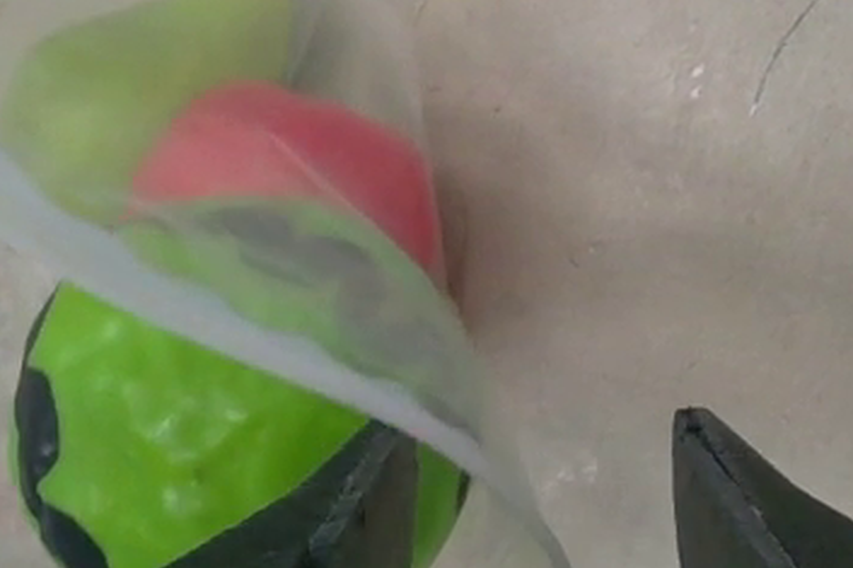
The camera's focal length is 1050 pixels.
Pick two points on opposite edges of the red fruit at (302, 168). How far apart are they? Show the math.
Actual size: about 6.5 cm
Endpoints: (166, 132), (435, 203)
Size in pixels = sqrt((435 - 166)^2 + (203 - 132)^2) = 278 px
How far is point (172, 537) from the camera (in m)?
0.152
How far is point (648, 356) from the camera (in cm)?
26.9
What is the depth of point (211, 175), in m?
0.207
